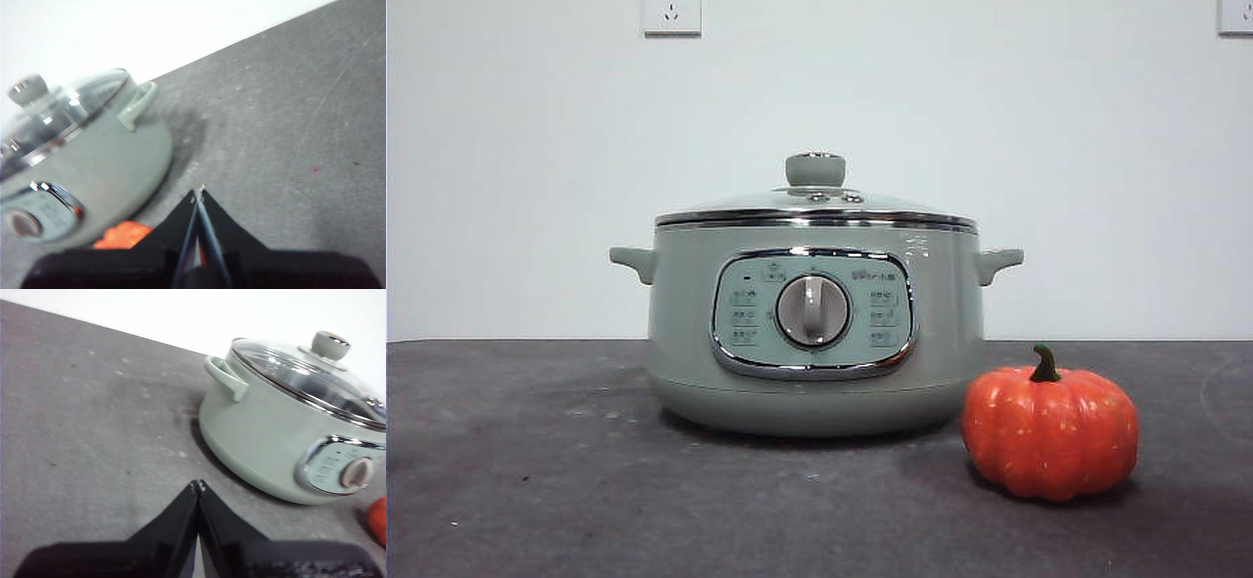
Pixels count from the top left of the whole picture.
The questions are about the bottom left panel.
How deep is the pot seen at (271, 439) relative to the fingertips, in the gripper's pointing direction?
[1] 168 mm
[2] 256 mm
1
Must the jaws be moved left so they line up with the pot seen at (271, 439)?
[1] No
[2] Yes
1
